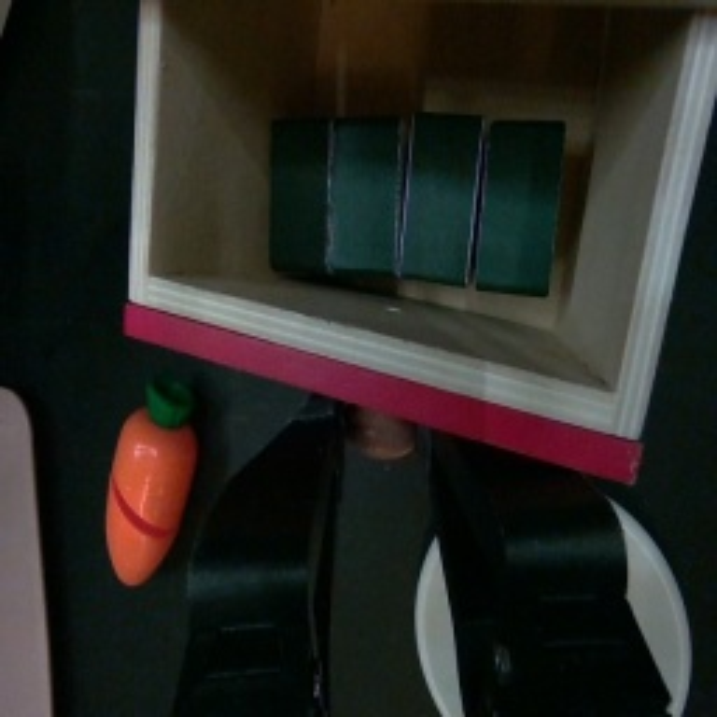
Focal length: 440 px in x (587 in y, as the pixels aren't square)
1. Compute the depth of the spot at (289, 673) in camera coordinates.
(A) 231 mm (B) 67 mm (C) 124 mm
B
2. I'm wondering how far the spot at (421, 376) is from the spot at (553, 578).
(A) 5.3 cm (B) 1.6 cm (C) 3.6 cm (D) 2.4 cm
C
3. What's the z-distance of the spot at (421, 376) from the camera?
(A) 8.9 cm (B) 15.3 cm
A
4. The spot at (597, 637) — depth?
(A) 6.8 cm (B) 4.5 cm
A
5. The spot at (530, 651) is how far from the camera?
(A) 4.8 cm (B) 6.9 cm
B
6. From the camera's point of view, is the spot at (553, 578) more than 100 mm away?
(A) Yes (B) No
B
